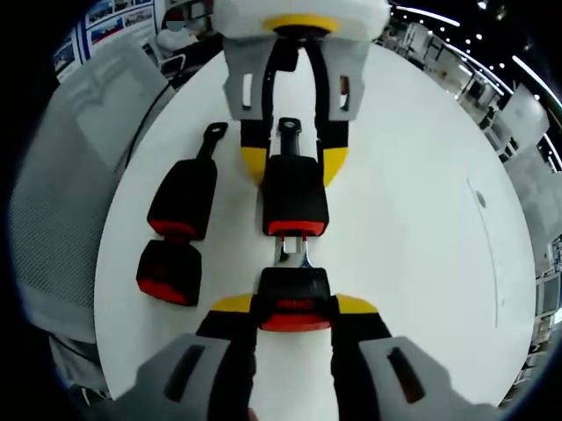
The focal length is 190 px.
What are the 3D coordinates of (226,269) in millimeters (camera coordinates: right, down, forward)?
(-49, 44, 140)

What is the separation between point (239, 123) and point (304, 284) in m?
0.21

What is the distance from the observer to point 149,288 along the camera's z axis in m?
0.10

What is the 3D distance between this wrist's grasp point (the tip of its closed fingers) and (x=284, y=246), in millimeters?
42

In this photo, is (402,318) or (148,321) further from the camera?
(402,318)

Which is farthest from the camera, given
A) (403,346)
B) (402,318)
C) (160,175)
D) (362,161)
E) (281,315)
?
(362,161)

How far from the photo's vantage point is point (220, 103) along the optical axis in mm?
238

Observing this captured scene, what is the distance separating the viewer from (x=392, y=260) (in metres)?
0.15

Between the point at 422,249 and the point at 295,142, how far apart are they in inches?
7.30

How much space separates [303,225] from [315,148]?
112 millimetres

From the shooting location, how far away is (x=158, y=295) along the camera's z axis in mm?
104

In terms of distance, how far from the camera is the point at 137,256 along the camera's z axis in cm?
13.3

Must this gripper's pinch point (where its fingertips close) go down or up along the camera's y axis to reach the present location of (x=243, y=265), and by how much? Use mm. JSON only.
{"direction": "up", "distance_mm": 22}

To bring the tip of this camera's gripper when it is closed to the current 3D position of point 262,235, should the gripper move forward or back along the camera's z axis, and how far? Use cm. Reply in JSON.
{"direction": "forward", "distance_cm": 3.0}

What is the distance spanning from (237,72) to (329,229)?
144 mm

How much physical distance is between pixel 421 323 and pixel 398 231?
103 mm

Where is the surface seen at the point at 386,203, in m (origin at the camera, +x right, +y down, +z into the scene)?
(0.109, -0.013, 0.182)

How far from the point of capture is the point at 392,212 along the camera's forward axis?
0.18 metres

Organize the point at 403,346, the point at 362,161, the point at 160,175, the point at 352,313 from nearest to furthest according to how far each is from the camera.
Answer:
the point at 403,346, the point at 352,313, the point at 160,175, the point at 362,161

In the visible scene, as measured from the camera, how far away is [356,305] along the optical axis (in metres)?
0.09

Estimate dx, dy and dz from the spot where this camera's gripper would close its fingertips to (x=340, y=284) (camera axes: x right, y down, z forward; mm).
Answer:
(40, -4, 17)

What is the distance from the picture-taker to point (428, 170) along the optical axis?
0.716ft

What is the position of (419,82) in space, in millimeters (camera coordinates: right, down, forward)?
(590, -594, 501)

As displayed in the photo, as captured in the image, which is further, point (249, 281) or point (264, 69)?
point (249, 281)

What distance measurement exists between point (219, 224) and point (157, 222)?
2.18 inches

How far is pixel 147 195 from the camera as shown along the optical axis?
0.16 meters
